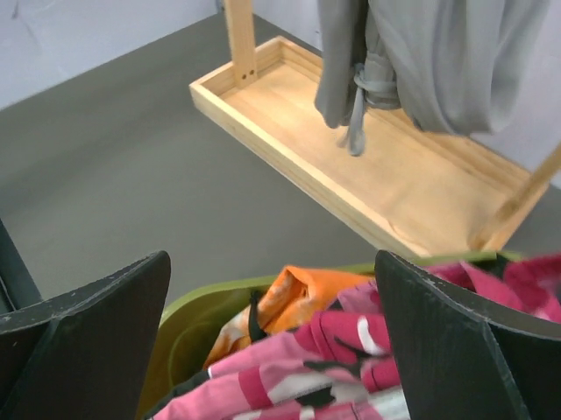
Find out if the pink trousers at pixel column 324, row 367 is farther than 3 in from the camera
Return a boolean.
true

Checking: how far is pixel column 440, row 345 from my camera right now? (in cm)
9.1 cm

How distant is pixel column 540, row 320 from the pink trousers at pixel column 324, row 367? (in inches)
5.7 in

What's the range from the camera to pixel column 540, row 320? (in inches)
3.1 in

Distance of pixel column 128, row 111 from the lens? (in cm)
67.9 cm

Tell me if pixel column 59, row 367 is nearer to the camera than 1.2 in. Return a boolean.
false

